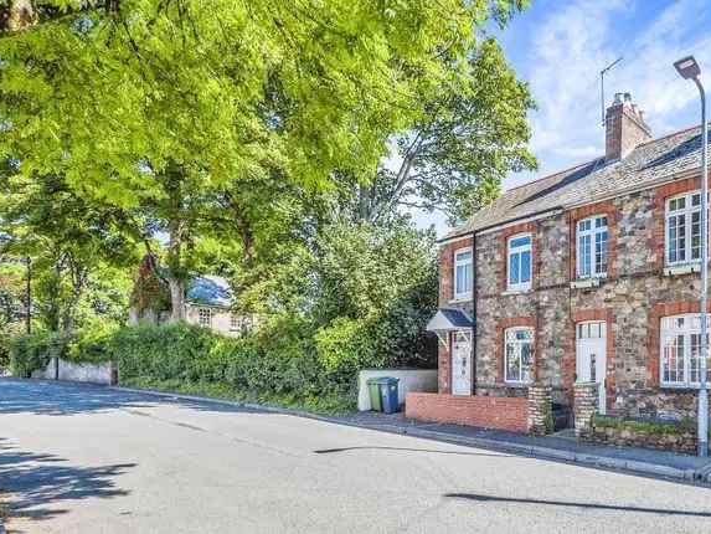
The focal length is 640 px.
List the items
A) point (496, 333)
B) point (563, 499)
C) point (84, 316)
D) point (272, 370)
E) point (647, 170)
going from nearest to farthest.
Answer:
point (563, 499)
point (647, 170)
point (496, 333)
point (272, 370)
point (84, 316)

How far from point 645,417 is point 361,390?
8917mm

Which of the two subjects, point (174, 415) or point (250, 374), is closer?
point (174, 415)

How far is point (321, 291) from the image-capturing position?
2337 cm

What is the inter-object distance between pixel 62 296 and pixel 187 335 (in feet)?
84.0

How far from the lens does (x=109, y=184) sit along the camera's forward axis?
25.9ft

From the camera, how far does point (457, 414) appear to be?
1724cm

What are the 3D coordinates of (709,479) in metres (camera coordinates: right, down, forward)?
(5.71, 3.44, 10.32)

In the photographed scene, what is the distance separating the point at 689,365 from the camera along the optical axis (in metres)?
14.9

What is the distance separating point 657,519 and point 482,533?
2.31 meters

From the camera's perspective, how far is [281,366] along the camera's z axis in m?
24.2

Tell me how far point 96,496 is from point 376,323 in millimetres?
14677

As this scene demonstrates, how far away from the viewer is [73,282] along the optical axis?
4760 centimetres

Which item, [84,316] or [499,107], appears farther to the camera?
[84,316]

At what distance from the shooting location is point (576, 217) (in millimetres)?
18000

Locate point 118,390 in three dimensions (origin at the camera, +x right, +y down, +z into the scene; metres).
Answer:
(-11.58, 6.03, 31.42)

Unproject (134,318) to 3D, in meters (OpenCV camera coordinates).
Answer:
(-14.57, 3.40, 42.43)

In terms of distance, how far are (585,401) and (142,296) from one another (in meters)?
32.9

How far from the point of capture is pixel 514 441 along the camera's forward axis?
46.0 feet

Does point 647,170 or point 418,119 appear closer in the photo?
point 418,119

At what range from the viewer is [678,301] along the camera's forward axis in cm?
1518

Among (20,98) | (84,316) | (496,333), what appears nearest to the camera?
(20,98)

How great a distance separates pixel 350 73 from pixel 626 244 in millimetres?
12641
